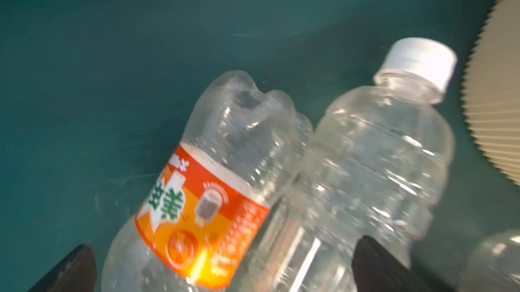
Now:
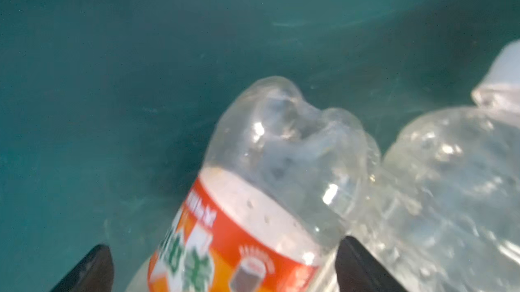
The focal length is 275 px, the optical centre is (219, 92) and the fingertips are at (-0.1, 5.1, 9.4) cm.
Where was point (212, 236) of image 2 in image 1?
[185, 178]
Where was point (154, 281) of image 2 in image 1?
[139, 218]
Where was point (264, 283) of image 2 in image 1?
[221, 210]
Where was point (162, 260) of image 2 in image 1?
[147, 203]
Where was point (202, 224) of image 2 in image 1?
[179, 171]
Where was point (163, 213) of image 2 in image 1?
[145, 185]
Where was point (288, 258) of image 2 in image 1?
[239, 192]
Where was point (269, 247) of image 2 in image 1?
[226, 184]
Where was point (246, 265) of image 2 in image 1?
[208, 196]
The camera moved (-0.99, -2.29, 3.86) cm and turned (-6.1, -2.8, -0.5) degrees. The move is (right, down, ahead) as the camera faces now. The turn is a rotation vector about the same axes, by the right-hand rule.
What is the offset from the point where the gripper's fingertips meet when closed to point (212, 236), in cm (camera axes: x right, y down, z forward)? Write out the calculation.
In image 1: (185, 178)
Lens distortion: small
With the camera's turn undone = (185, 178) rotated by (6.1, 2.8, 0.5) degrees = (199, 146)
Disparity in y = 146 - 236 = -90 px
Pixels from centre = 146 - 92 = 54 px
Depth = (focal length * move down - pixels from centre * move ahead) / disparity = (275 * (-2.29) - 54 * 3.86) / (-90) = (-629.75 - 208.44) / (-90) = -838.19 / (-90) = 9.3 cm
Right of the camera ≈ -0.2 cm
Down from the camera ≈ 4.5 cm
Offset = (right, down, depth) - fingertips = (-0.2, 4.5, 9.3) - (-0.1, 5.1, 9.4) = (-0.1, -0.6, -0.1) cm
Between the fingers? yes
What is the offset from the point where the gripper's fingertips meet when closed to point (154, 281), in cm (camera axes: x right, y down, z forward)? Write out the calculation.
In image 1: (139, 218)
Lens distortion: small
With the camera's turn undone = (139, 218) rotated by (6.1, 2.8, 0.5) degrees = (155, 182)
Disparity in y = 182 - 281 = -99 px
Pixels from centre = 182 - 92 = 90 px
Depth = (focal length * move down - pixels from centre * move ahead) / disparity = (275 * (-2.29) - 90 * 3.86) / (-99) = (-629.75 - 347.4) / (-99) = -977.15 / (-99) = 9.9 cm
Right of the camera ≈ -2.3 cm
Down from the camera ≈ 6.3 cm
Offset = (right, down, depth) - fingertips = (-2.3, 6.3, 9.9) - (-0.1, 5.1, 9.4) = (-2.2, 1.2, 0.5) cm
Between the fingers? maybe
